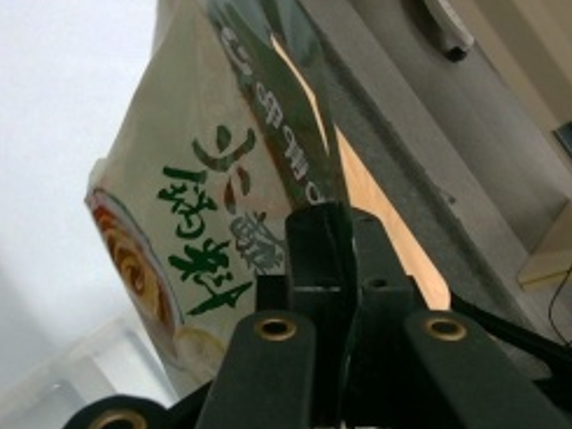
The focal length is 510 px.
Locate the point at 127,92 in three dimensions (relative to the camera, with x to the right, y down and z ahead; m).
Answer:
(-0.126, -0.097, 0.401)

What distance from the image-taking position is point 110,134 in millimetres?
381

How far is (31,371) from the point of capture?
29.8cm

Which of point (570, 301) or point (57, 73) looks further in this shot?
point (570, 301)

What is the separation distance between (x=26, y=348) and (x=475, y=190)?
1.519 meters

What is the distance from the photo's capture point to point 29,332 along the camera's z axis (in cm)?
30.5

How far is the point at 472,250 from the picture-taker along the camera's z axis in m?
1.496

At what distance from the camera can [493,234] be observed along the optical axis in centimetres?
157.2

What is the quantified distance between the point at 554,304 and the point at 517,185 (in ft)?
1.400

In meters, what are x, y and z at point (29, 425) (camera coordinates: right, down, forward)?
(-0.147, 0.121, 0.287)

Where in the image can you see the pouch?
(222, 215)

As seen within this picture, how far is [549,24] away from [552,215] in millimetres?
796

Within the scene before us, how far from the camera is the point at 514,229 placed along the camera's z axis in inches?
64.42

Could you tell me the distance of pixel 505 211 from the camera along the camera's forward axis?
1647 mm

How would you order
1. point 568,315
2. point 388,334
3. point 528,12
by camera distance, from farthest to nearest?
1. point 568,315
2. point 528,12
3. point 388,334

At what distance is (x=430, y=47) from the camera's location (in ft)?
5.849

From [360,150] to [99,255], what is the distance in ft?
3.762

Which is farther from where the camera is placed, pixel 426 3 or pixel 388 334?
pixel 426 3
